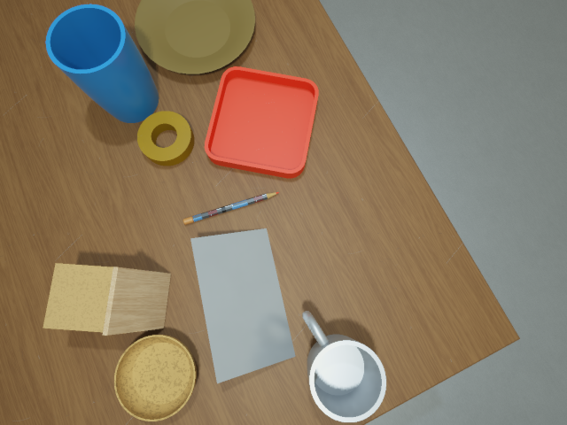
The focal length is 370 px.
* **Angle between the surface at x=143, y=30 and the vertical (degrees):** 63
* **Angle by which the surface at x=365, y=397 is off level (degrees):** 89
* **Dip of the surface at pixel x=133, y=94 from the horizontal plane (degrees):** 87
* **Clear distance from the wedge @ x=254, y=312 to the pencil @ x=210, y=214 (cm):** 3
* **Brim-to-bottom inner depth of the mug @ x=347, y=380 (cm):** 7
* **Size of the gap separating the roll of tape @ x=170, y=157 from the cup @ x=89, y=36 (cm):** 1
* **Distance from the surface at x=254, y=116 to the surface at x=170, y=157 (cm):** 12
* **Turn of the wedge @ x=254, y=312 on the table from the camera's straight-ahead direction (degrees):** 14
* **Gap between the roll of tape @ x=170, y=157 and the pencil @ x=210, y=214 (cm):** 7
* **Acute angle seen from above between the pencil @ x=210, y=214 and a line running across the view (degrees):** 18
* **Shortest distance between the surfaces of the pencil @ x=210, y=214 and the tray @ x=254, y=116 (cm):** 2
